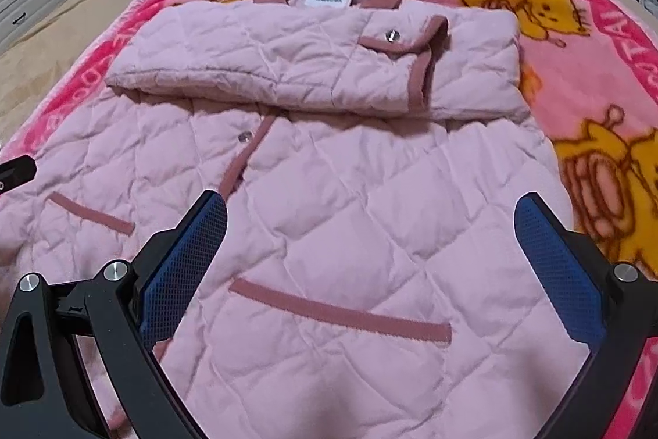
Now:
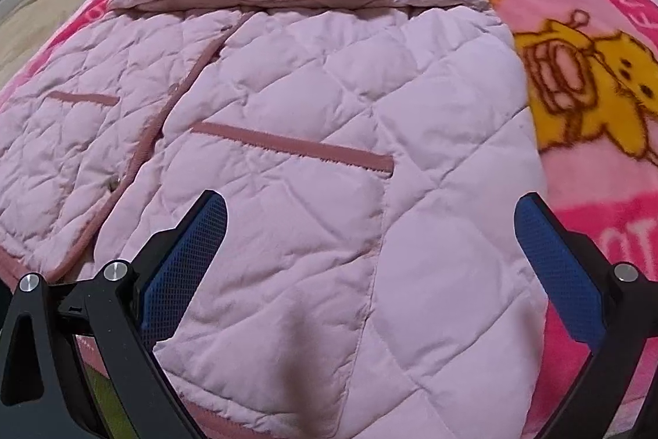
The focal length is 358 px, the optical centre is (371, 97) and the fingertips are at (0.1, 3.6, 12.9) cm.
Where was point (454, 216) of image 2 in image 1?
[511, 379]
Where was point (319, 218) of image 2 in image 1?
[384, 394]
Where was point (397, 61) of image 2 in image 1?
[448, 208]
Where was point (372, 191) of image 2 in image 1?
[436, 365]
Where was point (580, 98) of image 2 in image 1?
[619, 224]
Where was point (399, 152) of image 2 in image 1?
[456, 319]
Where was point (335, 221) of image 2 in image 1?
[402, 397]
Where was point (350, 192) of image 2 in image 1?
[414, 368]
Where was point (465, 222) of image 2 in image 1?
[520, 384]
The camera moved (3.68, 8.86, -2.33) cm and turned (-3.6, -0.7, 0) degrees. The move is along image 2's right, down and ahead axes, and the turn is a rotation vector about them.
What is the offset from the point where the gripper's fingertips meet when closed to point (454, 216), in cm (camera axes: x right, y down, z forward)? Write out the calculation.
Same point in image 1: (511, 379)
Lens distortion: too large to triangulate
Depth by eye ≈ 17.5 cm
Right of the camera ≈ 4.3 cm
Down from the camera ≈ 6.2 cm
Offset = (right, down, depth) - fingertips = (4.3, 6.2, 17.5) - (0.1, 3.6, 12.9) = (4.2, 2.6, 4.6) cm
Is that point where the fingertips would close? no
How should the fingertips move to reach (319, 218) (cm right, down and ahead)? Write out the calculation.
Same point in image 1: (384, 394)
Lens distortion: too large to triangulate
Depth by eye ≈ 17.7 cm
Right of the camera ≈ -2.7 cm
Down from the camera ≈ 6.3 cm
Offset = (right, down, depth) - fingertips = (-2.7, 6.3, 17.7) - (0.1, 3.6, 12.9) = (-2.8, 2.7, 4.8) cm
Is that point where the fingertips would close? no
